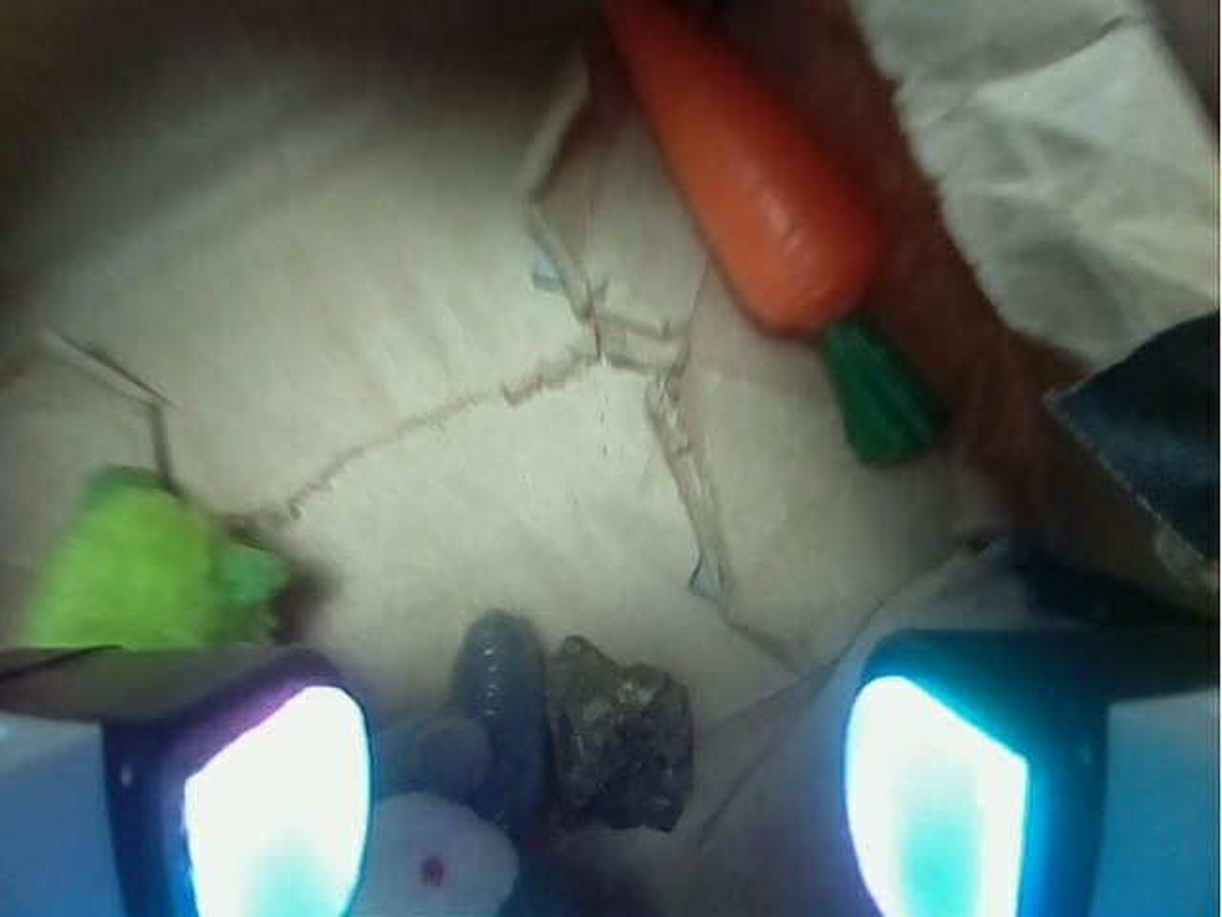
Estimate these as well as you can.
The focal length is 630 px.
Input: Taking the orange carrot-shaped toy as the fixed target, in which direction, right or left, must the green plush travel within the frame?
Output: right
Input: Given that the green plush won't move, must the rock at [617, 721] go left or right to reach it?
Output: left
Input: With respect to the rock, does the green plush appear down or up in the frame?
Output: up
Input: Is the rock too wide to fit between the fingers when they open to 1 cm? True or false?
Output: true
